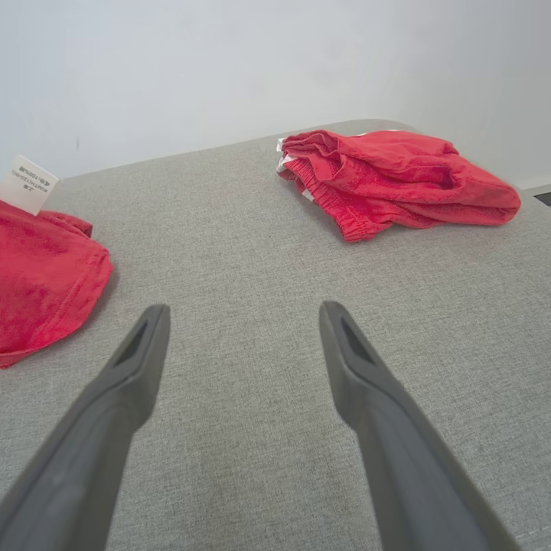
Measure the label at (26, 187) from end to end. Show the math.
Actual span ≈ 2.9 cm
Opposite edges: (15, 206), (39, 166)
Span in pixels = √((39 − 15)² + (206 − 166)²) = 47 px
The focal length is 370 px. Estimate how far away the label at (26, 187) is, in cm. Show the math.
Distance from the camera = focal length × actual span / span in pixels = 370 × 2.9 / 47 = 22.8 cm
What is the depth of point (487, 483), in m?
0.17
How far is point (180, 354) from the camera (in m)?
0.23
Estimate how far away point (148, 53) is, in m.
0.54
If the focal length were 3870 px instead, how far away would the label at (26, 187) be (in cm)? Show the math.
Distance from the camera = focal length × actual span / span in pixels = 3870 × 2.9 / 47 = 238.8 cm
